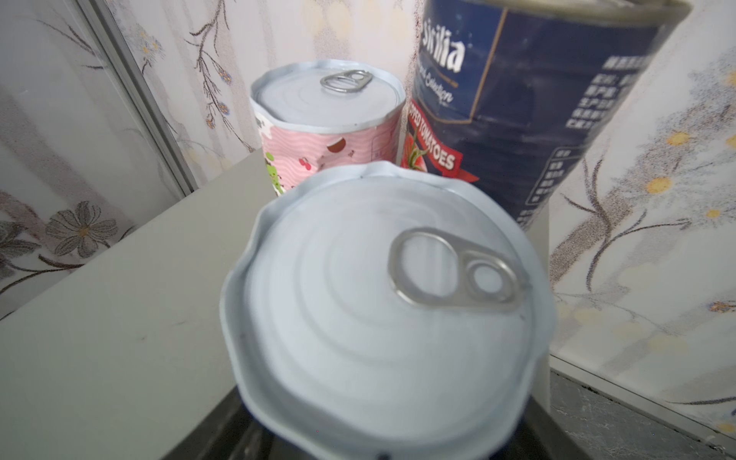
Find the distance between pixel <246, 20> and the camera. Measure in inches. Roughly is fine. 14
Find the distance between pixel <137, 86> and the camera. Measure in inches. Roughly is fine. 20
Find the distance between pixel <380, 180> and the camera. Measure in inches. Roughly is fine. 3
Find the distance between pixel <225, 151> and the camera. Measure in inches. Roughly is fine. 22
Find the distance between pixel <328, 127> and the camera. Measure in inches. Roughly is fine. 4
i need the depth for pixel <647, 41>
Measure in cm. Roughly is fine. 6
